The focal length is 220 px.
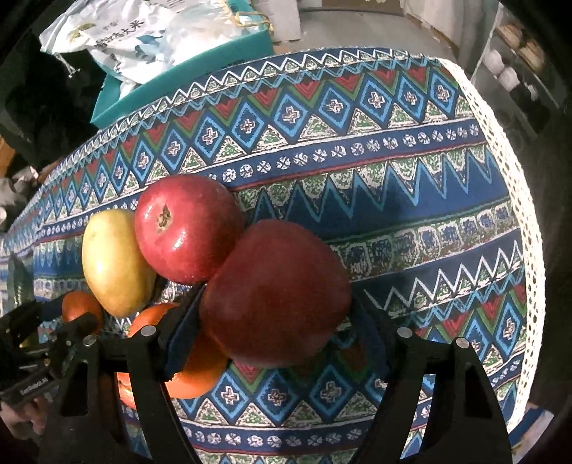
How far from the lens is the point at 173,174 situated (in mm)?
174

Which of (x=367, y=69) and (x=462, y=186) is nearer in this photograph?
(x=462, y=186)

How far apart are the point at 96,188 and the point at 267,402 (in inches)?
10.63

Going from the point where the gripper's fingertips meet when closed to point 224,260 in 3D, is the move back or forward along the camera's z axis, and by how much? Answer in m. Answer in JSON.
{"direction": "back", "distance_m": 0.018}

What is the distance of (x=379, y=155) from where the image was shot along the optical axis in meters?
0.14

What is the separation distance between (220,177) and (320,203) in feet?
0.26

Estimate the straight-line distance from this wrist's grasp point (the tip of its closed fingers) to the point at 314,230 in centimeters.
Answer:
4.6

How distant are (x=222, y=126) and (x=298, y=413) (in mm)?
228

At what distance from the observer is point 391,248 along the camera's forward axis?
12.9 centimetres

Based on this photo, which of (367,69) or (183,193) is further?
(367,69)

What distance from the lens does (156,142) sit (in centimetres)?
17.5

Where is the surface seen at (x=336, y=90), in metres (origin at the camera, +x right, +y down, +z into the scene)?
(0.050, -0.118, 0.152)

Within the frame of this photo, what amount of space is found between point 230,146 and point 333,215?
0.322ft

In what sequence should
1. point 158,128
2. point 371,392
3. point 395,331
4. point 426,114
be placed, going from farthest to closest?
point 158,128
point 426,114
point 371,392
point 395,331

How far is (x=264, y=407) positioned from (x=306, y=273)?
0.360 feet

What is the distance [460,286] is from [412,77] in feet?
0.58

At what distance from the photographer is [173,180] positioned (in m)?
0.11

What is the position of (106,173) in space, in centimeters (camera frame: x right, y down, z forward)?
(-18.9, -6.4, 18.6)

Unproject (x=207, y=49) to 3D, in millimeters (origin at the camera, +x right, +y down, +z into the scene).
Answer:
(-113, -296, 256)

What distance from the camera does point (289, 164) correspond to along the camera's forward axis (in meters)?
0.16

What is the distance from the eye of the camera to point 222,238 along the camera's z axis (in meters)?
0.11

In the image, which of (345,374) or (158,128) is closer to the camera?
(345,374)

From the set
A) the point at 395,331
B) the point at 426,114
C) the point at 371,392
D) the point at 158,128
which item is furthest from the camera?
the point at 158,128

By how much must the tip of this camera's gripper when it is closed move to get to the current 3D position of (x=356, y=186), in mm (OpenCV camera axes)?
(54, -67, 14)

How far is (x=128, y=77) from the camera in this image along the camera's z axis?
274mm

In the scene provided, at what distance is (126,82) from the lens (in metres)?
0.30

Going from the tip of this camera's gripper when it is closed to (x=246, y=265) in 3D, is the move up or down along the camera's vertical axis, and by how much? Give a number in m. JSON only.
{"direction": "up", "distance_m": 0.022}
